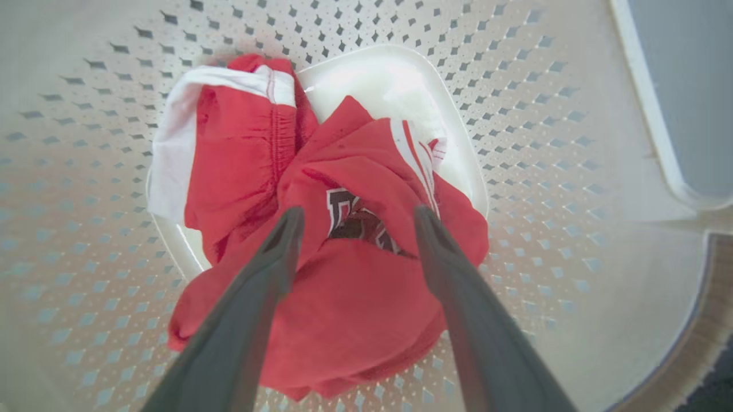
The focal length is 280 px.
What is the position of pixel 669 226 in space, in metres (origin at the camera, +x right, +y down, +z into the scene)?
(0.133, 0.012, 0.116)

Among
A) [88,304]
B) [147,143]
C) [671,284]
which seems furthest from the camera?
[147,143]

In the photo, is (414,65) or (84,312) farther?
(414,65)

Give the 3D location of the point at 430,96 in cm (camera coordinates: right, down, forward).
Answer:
(5.4, -8.4, 23.2)

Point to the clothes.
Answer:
(257,148)

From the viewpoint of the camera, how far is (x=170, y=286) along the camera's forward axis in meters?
0.199

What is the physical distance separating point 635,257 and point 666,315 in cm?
2.8

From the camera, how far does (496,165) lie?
219 mm

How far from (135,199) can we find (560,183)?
0.921 feet

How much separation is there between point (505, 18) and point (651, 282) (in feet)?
0.496

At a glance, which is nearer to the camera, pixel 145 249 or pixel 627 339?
pixel 627 339

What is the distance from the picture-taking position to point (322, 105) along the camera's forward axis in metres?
0.224

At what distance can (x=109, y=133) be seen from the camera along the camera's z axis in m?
0.160

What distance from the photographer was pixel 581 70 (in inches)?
5.15

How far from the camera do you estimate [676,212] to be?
0.369ft

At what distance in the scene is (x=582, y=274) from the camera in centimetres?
15.7

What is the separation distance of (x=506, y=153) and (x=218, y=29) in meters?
0.197

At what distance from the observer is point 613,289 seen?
0.456 feet
